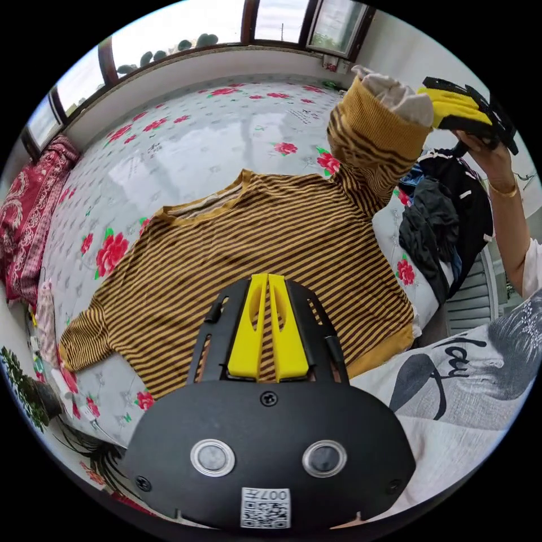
I want to know how far the spot at x=367, y=310 is from the camera. Tell me briefly.
The spot at x=367, y=310 is at a depth of 30 cm.

I want to know how far the spot at x=163, y=209 is from the camera. Tell me briefly.
The spot at x=163, y=209 is at a depth of 29 cm.

I want to know how far the spot at x=214, y=396 is from the camera. Tell me briefly.
The spot at x=214, y=396 is at a depth of 4 cm.

I want to know how far the spot at x=405, y=340 is from the camera. Tell me briefly.
The spot at x=405, y=340 is at a depth of 28 cm.

I want to know how far the spot at x=253, y=262 is from the camera. Tell me briefly.
The spot at x=253, y=262 is at a depth of 30 cm.

I want to know how far the spot at x=381, y=259 is from the camera. Tell me briefly.
The spot at x=381, y=259 is at a depth of 33 cm.

depth from camera for the spot at x=306, y=149
Use a full sentence.
The camera sees the spot at x=306, y=149 at a depth of 43 cm.

Taking depth into account, what's the distance between the spot at x=214, y=396 and the spot at x=306, y=149? Use a full sentence.
The actual distance between the spot at x=214, y=396 and the spot at x=306, y=149 is close to 62 cm.

